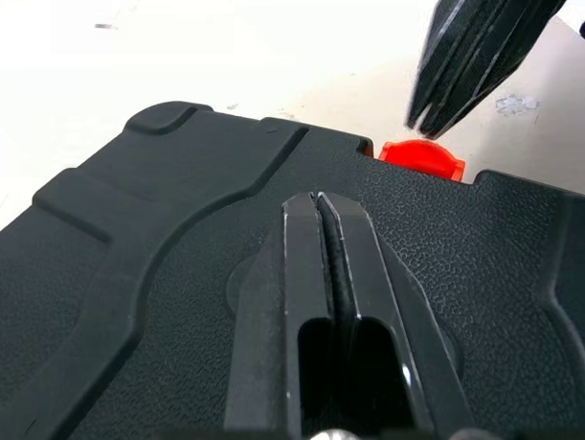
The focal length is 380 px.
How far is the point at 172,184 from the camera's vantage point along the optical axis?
127 mm

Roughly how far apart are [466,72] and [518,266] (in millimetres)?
72

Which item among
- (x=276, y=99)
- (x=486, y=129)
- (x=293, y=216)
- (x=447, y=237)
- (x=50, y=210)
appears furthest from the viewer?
(x=276, y=99)

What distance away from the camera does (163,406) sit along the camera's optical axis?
0.081 meters

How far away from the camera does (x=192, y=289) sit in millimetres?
99

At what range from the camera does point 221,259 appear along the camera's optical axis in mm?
105

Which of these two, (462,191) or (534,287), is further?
(462,191)

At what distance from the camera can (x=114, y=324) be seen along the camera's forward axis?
0.308 ft

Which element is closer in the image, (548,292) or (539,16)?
(548,292)

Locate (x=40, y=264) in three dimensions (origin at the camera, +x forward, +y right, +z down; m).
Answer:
(0.113, -0.076, 0.013)

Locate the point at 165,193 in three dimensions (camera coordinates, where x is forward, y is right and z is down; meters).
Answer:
(0.125, -0.042, -0.009)

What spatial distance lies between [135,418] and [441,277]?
0.259ft

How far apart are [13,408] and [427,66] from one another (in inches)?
6.15

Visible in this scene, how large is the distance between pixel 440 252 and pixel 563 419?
0.044m

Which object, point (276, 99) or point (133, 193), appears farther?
point (276, 99)

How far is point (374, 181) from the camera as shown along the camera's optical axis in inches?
4.79

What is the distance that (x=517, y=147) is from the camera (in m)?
0.182

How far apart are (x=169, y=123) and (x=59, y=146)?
140 millimetres

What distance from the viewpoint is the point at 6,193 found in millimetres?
227

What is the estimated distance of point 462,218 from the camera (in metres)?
0.108

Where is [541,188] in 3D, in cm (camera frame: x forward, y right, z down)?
(11.1, 7.5, -1.0)

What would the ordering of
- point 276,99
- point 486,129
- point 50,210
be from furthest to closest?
1. point 276,99
2. point 486,129
3. point 50,210

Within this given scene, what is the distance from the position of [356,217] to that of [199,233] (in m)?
0.057
